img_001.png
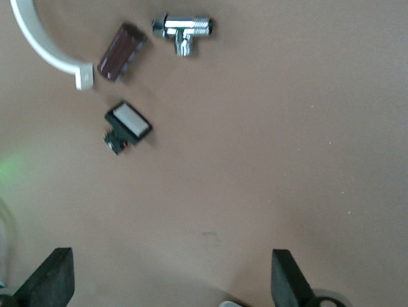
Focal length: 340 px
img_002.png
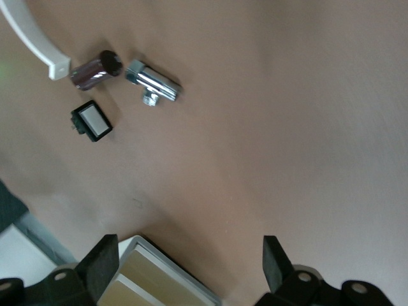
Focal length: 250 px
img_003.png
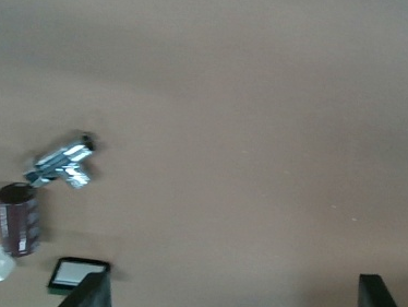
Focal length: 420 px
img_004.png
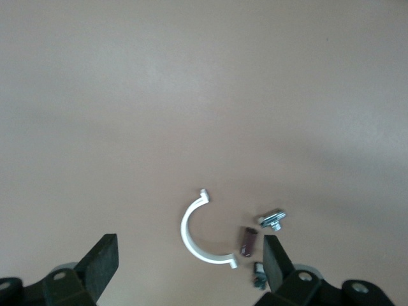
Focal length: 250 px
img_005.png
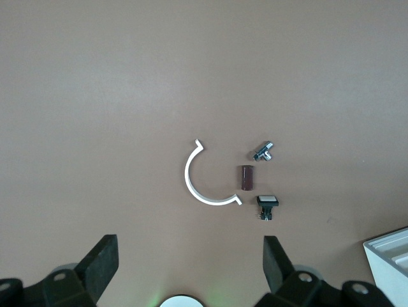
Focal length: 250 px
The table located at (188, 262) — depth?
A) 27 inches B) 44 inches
A) 27 inches
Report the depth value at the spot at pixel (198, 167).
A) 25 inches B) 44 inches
A) 25 inches
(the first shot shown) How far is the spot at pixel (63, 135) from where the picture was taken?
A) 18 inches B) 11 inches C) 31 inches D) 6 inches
A) 18 inches
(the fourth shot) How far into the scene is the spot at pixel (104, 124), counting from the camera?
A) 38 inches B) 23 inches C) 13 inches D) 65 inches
B) 23 inches
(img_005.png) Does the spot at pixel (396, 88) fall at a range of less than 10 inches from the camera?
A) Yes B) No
B) No
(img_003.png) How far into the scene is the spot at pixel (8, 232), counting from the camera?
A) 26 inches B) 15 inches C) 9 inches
B) 15 inches
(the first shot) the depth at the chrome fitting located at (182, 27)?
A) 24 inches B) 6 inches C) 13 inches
C) 13 inches
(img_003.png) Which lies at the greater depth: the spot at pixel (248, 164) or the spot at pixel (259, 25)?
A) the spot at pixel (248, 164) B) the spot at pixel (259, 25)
A) the spot at pixel (248, 164)
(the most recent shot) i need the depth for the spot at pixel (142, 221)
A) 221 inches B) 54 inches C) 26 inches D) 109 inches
C) 26 inches
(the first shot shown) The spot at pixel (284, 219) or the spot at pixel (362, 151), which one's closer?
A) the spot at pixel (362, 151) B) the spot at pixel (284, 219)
A) the spot at pixel (362, 151)
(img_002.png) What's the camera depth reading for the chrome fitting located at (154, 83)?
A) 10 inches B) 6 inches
A) 10 inches
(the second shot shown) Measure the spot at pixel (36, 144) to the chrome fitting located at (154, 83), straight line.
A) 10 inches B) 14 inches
B) 14 inches
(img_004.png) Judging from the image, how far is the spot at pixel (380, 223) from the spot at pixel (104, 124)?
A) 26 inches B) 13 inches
A) 26 inches
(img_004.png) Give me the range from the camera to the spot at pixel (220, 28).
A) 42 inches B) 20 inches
B) 20 inches
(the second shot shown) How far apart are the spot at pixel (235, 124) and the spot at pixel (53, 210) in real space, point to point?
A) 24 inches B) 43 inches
A) 24 inches
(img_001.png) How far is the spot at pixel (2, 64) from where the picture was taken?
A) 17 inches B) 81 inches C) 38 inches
A) 17 inches
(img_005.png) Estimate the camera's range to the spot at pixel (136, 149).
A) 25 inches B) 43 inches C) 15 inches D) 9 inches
A) 25 inches
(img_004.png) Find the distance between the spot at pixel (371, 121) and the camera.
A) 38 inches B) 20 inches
B) 20 inches
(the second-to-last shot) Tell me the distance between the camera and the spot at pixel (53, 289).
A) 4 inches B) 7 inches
A) 4 inches
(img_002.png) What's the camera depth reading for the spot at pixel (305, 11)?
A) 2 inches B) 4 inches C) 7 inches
C) 7 inches
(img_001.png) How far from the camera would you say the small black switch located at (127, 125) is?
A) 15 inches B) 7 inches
A) 15 inches
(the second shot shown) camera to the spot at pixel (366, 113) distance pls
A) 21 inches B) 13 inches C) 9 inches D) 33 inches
C) 9 inches
